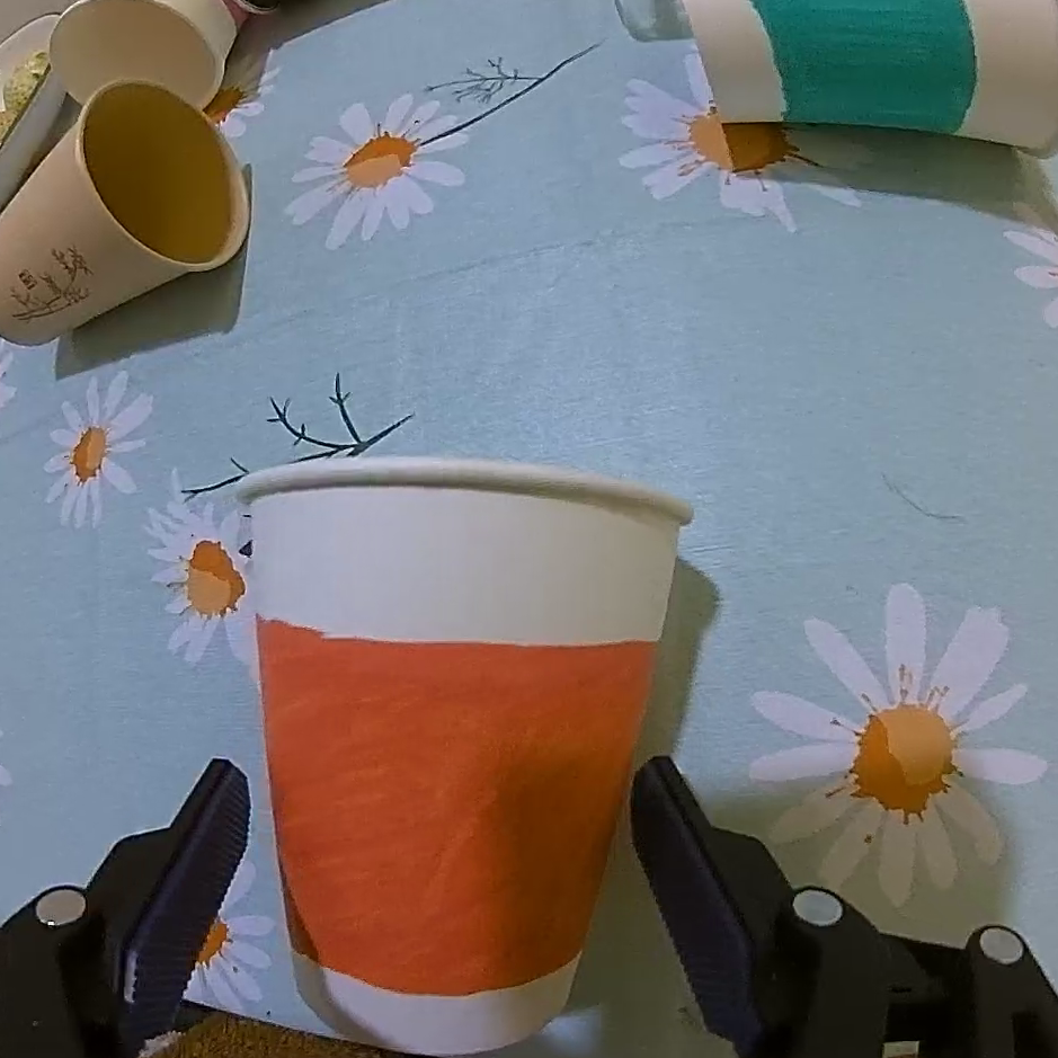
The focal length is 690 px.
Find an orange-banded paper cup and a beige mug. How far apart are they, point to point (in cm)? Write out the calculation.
Orange-banded paper cup: pixel (458, 627), depth ≈ 8.4 cm
Beige mug: pixel (139, 199), depth ≈ 17.1 cm
Gap across the image ≈ 15.5 cm
Depth gap = 17.1 - 8.4 = 8.7 cm
Straight-line distance = √(gap across the image² + depth gap²) = √(15.5² + 8.7²) = 17.8 cm
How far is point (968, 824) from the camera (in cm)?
10.6
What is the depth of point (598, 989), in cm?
13.2
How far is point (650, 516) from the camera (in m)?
0.092
